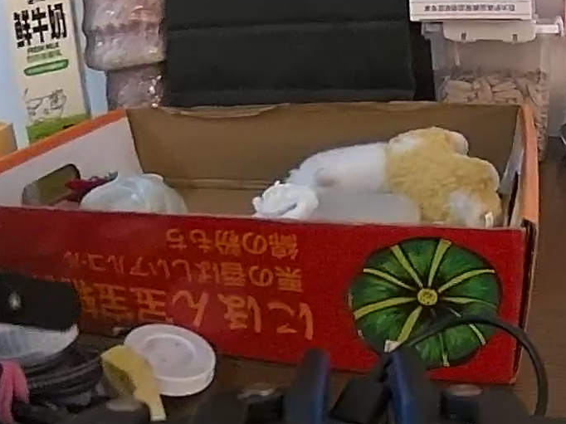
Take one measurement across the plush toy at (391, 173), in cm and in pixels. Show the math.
True span ≈ 12.6 cm
Opposite edges: (295, 169), (498, 179)
Span in pixels = √((498 − 295)² + (179 − 169)²) = 203 px
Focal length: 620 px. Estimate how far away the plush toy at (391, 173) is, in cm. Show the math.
Depth = focal length × true span / span in pixels = 620 × 12.6 / 203 = 38.5 cm
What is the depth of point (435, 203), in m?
0.34
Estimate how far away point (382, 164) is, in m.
0.39
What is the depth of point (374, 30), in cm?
53.1
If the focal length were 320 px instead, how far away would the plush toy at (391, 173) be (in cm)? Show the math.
Depth = focal length × true span / span in pixels = 320 × 12.6 / 203 = 19.9 cm
